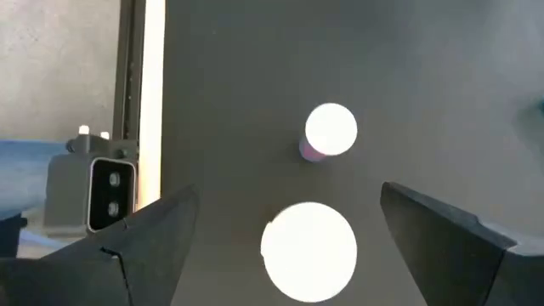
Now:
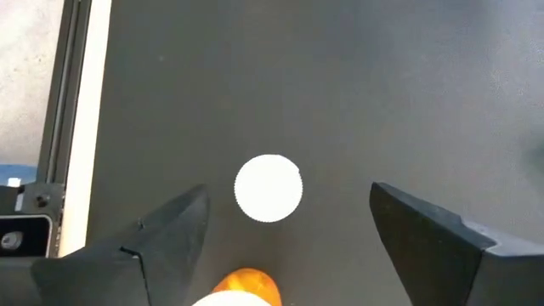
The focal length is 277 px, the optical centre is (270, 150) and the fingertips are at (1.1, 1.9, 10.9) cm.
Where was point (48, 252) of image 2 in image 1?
[134, 193]
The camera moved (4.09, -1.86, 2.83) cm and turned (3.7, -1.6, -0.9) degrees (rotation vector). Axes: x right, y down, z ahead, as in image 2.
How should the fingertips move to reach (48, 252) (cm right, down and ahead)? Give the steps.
Same point in image 1: (134, 193)
Lens distortion: small
With the camera's turn undone = (134, 193) rotated by (-3.7, 1.6, 0.9) degrees = (141, 209)
Shift in x = 141 − 48 = 93 px
Pixels from centre = 141 − 270 = -129 px
Depth = (focal length × move right − pixels from centre × move ahead) ÷ shift = (277 × 4.09 − (-129) × 2.83) ÷ 93 = (1132.93 − (-365.07)) ÷ 93 = 1498 ÷ 93 = 16.1 cm
Right of the camera ≈ -13.1 cm
Down from the camera ≈ 6.0 cm
Offset = (right, down, depth) − fingertips = (-13.1, 6.0, 16.1) − (1.1, 1.9, 10.9) = (-14.2, 4.1, 5.2) cm
Between the fingers? no
